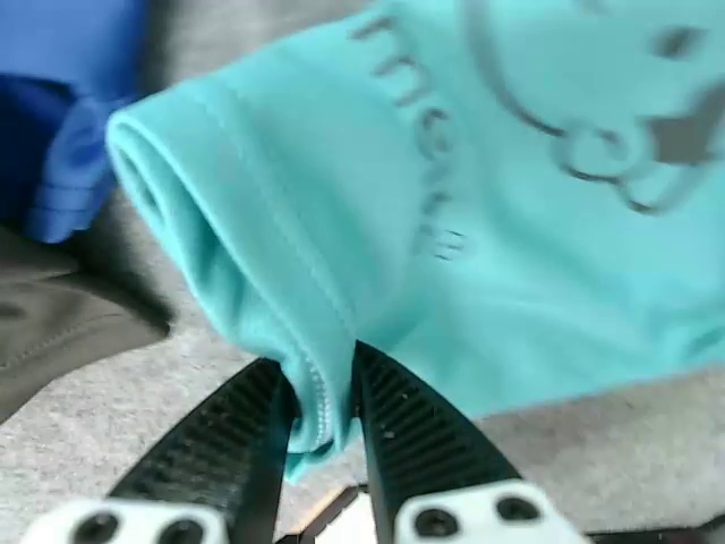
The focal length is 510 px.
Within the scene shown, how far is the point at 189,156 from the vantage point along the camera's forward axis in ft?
0.34

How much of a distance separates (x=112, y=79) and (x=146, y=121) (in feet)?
0.09

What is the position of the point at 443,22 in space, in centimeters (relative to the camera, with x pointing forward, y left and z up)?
(12.4, -2.2, 5.9)

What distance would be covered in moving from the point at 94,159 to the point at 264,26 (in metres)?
0.05

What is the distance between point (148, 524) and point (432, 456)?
45 millimetres

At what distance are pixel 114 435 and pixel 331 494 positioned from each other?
0.335ft

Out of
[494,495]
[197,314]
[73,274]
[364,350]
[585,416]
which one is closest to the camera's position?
[494,495]

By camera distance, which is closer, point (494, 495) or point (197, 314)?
point (494, 495)

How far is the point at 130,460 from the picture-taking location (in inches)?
8.97

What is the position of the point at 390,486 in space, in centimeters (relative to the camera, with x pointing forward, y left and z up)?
(8.1, -0.6, -3.4)

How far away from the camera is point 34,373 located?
179 mm

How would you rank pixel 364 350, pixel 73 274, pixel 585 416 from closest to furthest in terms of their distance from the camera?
pixel 364 350
pixel 73 274
pixel 585 416

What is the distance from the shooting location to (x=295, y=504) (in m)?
0.25

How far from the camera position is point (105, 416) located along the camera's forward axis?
0.21m

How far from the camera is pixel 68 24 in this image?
0.11 m

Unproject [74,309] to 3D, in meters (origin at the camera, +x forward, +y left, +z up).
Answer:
(0.164, 0.088, -0.013)

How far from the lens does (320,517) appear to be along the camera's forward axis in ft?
0.85

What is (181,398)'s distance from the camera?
0.21 m

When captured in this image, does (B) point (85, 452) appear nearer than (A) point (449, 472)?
No

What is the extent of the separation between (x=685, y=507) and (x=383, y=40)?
0.28 meters

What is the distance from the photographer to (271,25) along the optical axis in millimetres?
130

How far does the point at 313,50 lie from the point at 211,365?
12.4 cm
